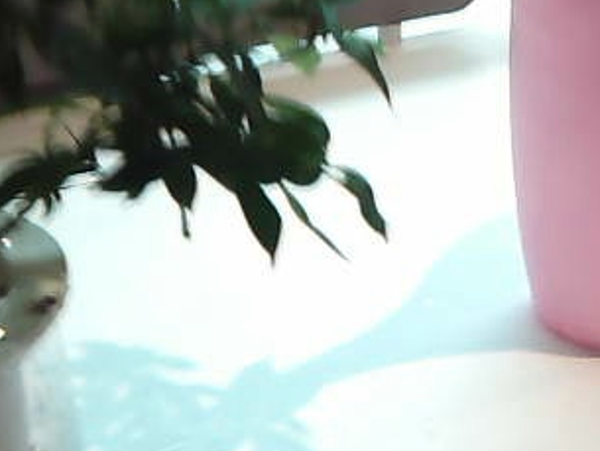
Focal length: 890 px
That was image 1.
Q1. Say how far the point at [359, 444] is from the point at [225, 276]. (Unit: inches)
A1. Measured in 3D, the distance from the point at [359, 444] to the point at [225, 276] is 6.1 inches.

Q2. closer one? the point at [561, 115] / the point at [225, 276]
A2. In this photo, of the point at [561, 115] and the point at [225, 276], the one closer to the camera is the point at [561, 115].

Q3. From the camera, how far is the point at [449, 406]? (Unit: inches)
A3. Seen from the camera, the point at [449, 406] lies at a depth of 16.1 inches.

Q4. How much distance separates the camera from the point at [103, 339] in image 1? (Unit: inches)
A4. The point at [103, 339] in image 1 appears at a camera distance of 18.3 inches.

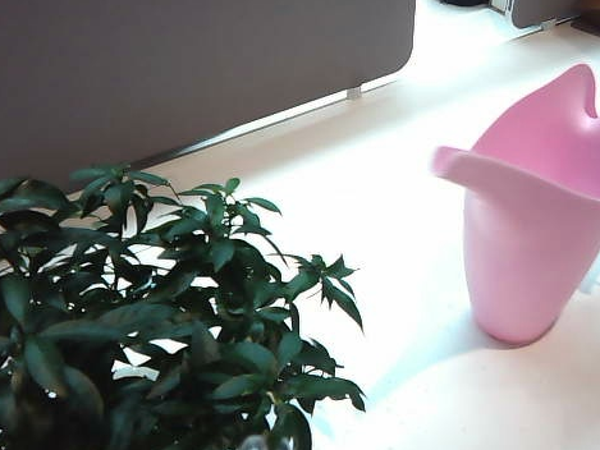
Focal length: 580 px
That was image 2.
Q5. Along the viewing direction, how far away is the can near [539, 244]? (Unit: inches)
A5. The z-distance from the camera to the can near [539, 244] is 16.8 inches.

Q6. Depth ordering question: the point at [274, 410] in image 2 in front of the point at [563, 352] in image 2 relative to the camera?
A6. Yes.

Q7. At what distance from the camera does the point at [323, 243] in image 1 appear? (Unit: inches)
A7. From the lens, the point at [323, 243] in image 1 is about 21.1 inches away.

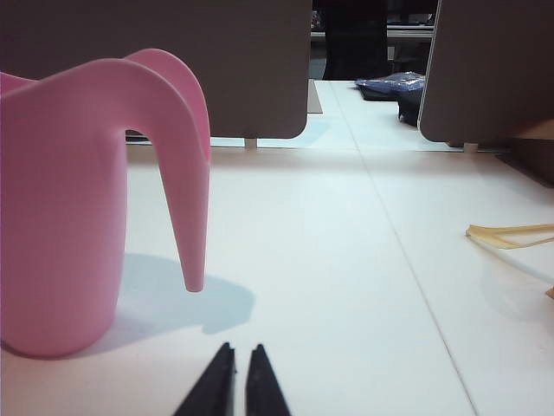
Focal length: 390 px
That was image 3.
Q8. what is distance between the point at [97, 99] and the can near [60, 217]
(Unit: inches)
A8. Measured point to point, the point at [97, 99] and the can near [60, 217] are 3.2 inches apart.

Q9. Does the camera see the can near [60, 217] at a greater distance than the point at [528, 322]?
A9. No.

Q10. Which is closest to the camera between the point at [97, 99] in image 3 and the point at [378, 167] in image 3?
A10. Of the point at [97, 99] in image 3 and the point at [378, 167] in image 3, the one in front from the camera's view is the point at [97, 99] in image 3.

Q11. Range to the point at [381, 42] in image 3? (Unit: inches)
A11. From the lens, the point at [381, 42] in image 3 is about 112.0 inches away.

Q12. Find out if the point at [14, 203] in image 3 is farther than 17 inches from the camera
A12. No.

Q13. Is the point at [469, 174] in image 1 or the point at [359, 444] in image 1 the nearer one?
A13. Of the point at [469, 174] in image 1 and the point at [359, 444] in image 1, the shallower in depth is the point at [359, 444] in image 1.

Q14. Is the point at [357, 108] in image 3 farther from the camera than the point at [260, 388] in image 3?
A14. Yes.

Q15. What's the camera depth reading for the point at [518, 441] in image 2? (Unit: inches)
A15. The point at [518, 441] in image 2 is at a depth of 18.6 inches.

